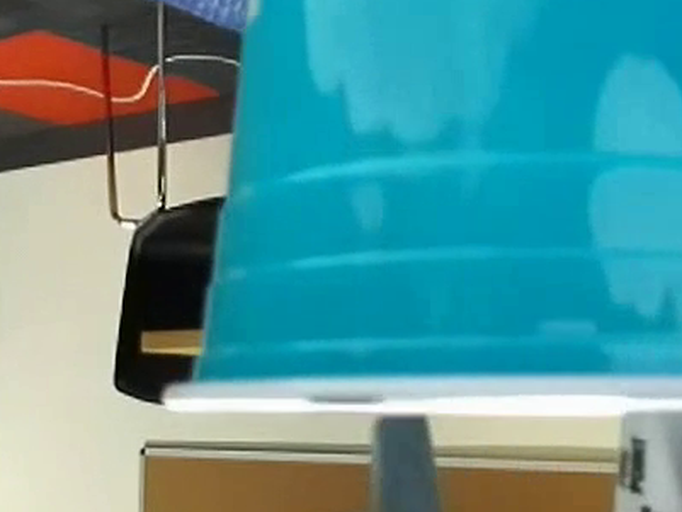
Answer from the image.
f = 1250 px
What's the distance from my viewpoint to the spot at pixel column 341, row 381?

The depth is 14.1 centimeters.

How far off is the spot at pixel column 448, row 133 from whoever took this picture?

14.4 centimeters, roughly.

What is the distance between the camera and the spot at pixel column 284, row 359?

That's 14.6 centimeters.

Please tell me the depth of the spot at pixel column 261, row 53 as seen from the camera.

Depth: 16.4 centimeters.

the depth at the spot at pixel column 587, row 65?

I'd say 14.5 centimeters.

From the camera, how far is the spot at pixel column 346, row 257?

Its depth is about 14.5 centimeters.

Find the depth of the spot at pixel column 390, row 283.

I'd estimate 14.1 centimeters.

